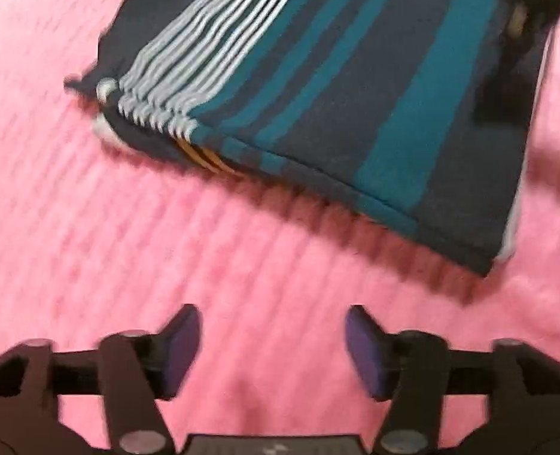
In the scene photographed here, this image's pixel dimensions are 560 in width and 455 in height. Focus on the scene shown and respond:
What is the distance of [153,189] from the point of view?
0.898 ft

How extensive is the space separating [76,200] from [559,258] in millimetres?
308

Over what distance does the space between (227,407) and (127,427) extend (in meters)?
0.168

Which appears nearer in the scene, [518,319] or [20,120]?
[518,319]

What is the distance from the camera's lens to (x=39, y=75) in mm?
346

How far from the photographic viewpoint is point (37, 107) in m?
0.331

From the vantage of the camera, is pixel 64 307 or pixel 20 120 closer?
pixel 64 307

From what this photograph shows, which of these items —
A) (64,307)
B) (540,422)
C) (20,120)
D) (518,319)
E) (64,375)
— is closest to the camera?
(540,422)

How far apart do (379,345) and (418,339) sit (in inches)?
0.40

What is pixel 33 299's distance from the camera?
271mm

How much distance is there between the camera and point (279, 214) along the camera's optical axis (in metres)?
0.249

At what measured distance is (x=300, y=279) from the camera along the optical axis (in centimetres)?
23.7

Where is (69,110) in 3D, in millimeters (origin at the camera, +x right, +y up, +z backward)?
(-169, 93, -319)

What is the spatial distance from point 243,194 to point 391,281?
9.8 cm

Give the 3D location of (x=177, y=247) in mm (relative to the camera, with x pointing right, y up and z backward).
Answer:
(-61, -12, -258)

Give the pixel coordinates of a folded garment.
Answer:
(331, 63)

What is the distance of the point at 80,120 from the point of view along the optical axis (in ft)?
1.022

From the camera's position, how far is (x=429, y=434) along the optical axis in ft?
0.210
